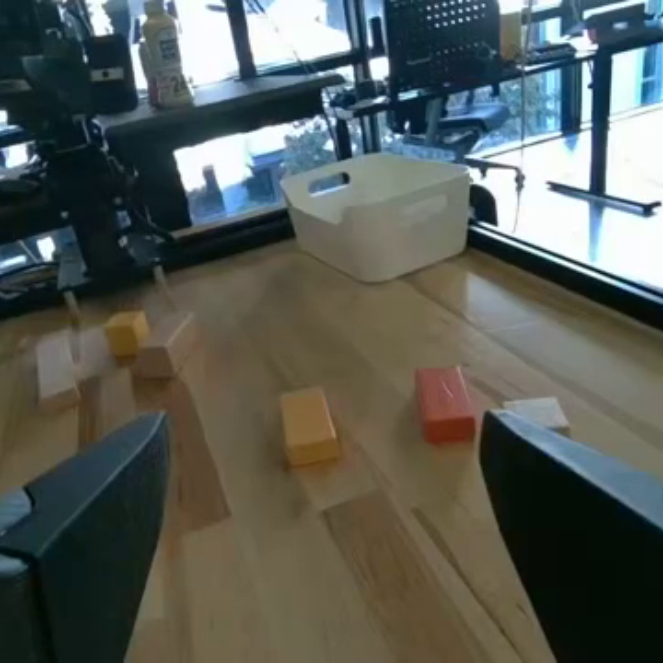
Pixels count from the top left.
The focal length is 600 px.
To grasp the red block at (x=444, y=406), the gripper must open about 2.8 cm.
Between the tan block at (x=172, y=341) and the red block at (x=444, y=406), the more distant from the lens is the tan block.
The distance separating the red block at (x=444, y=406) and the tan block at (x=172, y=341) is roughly 23.1 cm.
